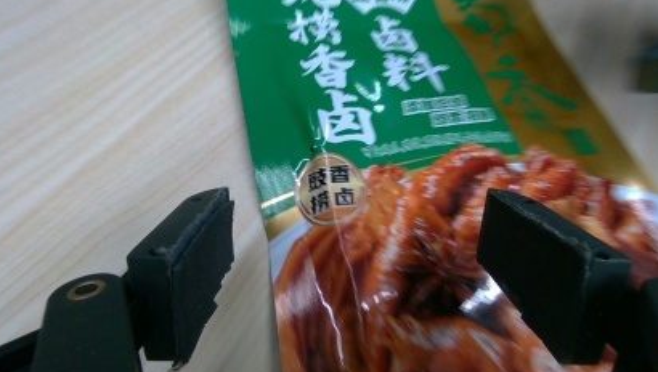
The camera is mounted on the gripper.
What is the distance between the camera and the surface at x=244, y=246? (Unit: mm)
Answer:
110 mm
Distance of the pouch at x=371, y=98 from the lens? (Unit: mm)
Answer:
134 mm
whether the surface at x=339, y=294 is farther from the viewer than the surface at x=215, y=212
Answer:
yes
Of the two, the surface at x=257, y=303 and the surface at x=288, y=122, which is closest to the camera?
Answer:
the surface at x=257, y=303
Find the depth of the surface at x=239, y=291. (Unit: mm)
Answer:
104 mm
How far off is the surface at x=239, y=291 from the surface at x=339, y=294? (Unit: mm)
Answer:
30 mm
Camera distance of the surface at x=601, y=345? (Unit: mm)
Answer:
64 mm
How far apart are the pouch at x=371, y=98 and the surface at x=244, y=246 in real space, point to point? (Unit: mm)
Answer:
72 mm
